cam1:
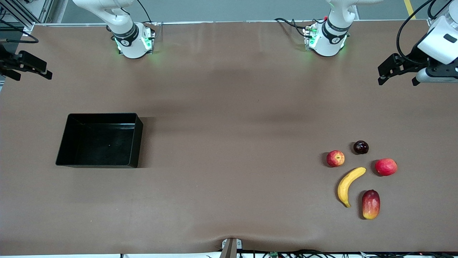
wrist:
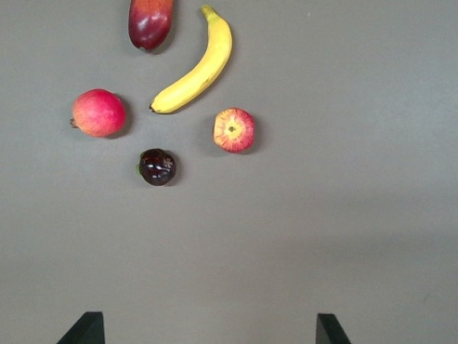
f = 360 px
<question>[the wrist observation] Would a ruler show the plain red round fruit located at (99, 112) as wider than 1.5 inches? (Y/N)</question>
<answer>Y</answer>
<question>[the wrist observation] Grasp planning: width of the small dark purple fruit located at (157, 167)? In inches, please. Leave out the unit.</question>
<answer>2.4</answer>
